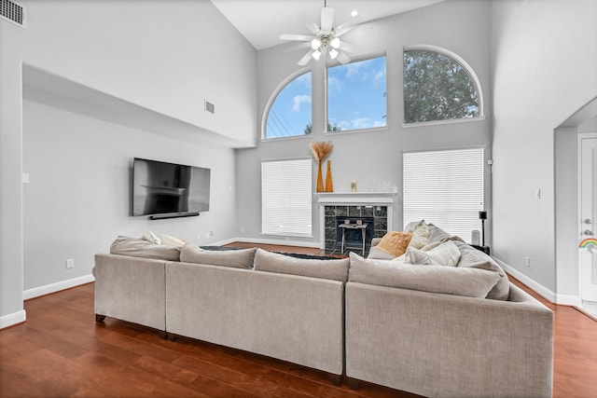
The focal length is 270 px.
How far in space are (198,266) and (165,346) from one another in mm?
708

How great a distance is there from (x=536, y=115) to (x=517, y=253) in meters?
1.91

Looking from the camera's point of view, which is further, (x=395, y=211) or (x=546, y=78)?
(x=395, y=211)

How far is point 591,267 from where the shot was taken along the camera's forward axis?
328 cm

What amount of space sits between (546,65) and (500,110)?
1583mm

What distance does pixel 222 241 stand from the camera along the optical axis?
261 inches

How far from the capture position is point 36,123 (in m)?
3.31

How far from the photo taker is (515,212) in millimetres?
3955

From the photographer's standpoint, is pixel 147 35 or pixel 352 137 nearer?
pixel 147 35

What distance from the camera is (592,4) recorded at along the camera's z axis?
7.55 ft

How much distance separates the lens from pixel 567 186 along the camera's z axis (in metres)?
2.96

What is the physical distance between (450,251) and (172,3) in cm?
526

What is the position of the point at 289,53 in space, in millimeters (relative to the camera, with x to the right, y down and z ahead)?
(-213, -3492, 6582)

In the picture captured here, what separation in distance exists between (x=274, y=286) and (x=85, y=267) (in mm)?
3439

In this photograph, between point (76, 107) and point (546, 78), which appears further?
point (76, 107)

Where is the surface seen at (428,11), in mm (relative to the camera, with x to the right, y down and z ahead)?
(2554, -3679, 5383)

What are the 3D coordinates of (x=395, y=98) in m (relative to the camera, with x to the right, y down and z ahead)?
(1.99, -2.07, 5.64)

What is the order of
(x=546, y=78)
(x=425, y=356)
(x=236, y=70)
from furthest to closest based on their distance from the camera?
(x=236, y=70)
(x=546, y=78)
(x=425, y=356)

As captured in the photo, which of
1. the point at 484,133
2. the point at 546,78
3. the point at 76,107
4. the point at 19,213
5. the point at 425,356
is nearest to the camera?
the point at 425,356

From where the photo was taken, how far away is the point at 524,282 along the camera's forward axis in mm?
3686

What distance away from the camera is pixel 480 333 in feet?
4.71

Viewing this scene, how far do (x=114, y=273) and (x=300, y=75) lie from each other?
5749mm

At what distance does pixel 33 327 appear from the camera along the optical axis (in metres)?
2.48
